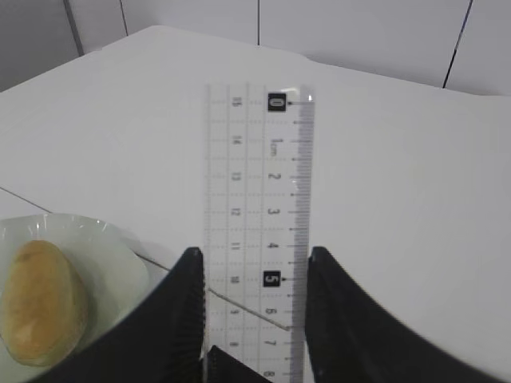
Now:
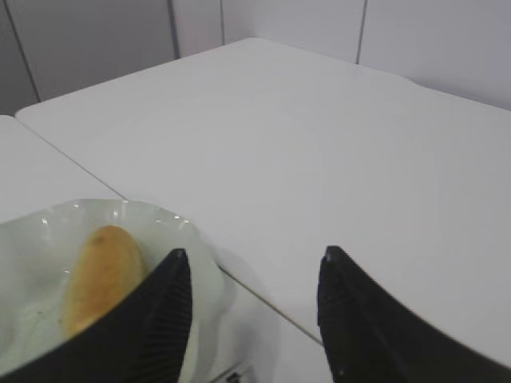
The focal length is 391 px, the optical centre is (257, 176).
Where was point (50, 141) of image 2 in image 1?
out of view
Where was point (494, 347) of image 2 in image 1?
[374, 280]
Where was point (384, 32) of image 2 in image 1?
[276, 13]
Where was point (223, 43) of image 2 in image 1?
[126, 33]
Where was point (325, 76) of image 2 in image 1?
[229, 60]
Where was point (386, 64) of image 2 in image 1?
[283, 43]
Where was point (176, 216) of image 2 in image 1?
[98, 221]
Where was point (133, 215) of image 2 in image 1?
[56, 227]
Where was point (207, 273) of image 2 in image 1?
[132, 266]
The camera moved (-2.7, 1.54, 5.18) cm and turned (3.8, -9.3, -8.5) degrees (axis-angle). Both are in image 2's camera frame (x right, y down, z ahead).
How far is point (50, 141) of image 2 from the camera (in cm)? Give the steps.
In image 1: out of view, so can't triangulate
Estimated depth ≈ 56.5 cm
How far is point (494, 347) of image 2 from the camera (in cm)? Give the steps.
In image 1: (374, 280)
Lens distortion: small
Corrected for the turn = (374, 280) rotated by (-3.8, 9.3, 8.5) degrees = (430, 338)
Disparity in x = 430 - 494 = -64 px
Pixels from centre = 430 - 257 = 173 px
Depth = (focal length · move right - pixels from centre · move ahead) / disparity = (391 · (-2.7) - 173 · 5.18) / (-64) = (-1055.7 - 896.14) / (-64) = -1951.84 / (-64) = 30.5 cm
